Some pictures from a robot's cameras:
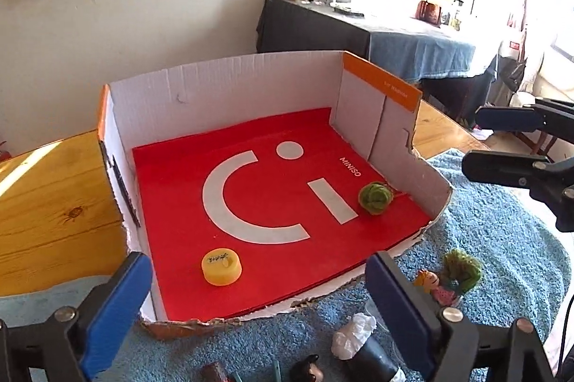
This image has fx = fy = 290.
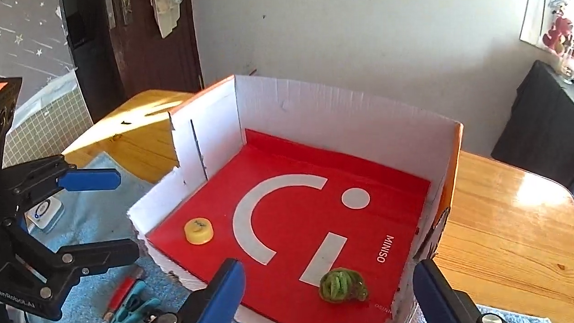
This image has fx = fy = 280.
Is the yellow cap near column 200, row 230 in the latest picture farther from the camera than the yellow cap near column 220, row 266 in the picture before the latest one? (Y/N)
Y
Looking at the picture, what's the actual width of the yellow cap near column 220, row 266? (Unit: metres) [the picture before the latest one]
0.029 m
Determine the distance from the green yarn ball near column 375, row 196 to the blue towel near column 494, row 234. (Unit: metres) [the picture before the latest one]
0.172 m
